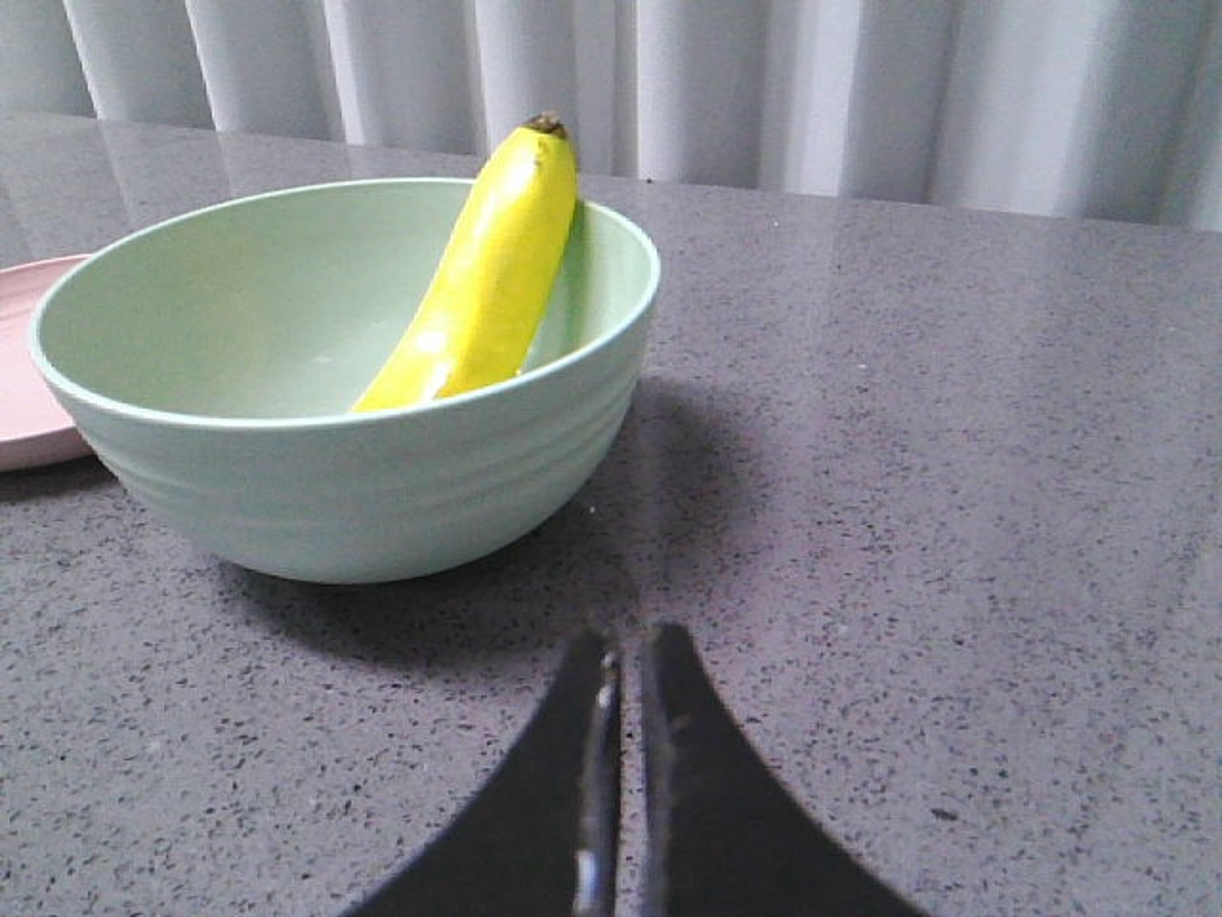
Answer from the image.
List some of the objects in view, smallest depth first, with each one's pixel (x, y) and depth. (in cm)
- yellow banana: [478, 318], 33.6 cm
- light green bowl: [214, 360], 36.4 cm
- pink plate: [8, 423], 40.4 cm

